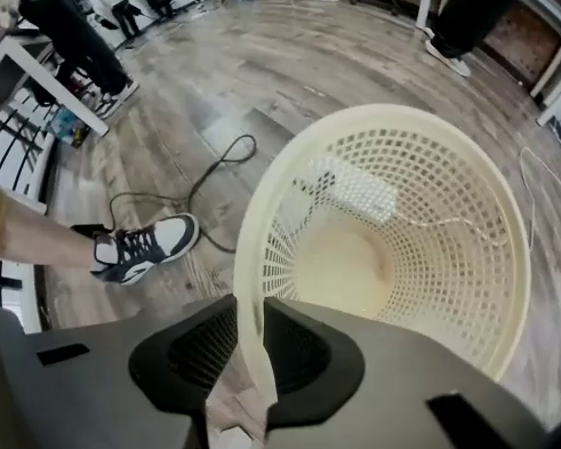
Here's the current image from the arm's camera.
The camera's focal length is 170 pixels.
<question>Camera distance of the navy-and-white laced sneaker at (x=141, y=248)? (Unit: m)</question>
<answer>0.303 m.</answer>
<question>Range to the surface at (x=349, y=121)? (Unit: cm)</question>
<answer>13.0 cm.</answer>
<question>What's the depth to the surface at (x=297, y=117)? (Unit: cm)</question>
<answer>43.8 cm.</answer>
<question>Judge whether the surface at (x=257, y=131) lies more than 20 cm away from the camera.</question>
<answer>Yes.</answer>
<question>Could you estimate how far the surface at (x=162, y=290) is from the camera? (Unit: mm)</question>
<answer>343 mm.</answer>
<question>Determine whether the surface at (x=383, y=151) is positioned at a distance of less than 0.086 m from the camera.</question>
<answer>No.</answer>
